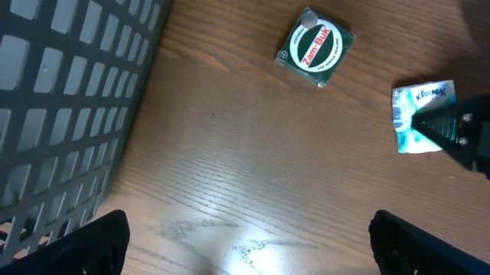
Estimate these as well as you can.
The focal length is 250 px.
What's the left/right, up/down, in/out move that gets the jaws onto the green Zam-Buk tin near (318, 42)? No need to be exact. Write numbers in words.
right: eight centimetres; up: five centimetres; forward: twenty-one centimetres
